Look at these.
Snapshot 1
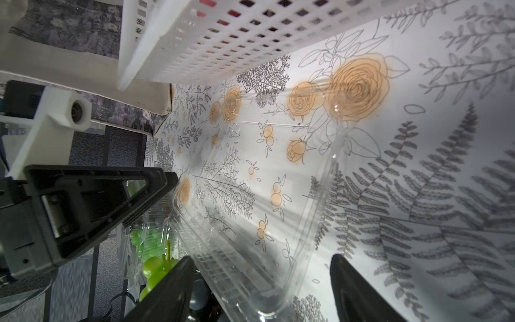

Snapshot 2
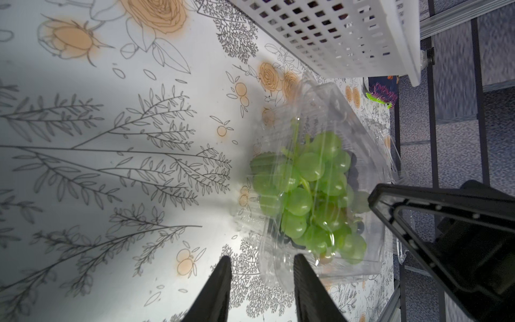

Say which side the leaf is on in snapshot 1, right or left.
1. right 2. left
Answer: 1. right
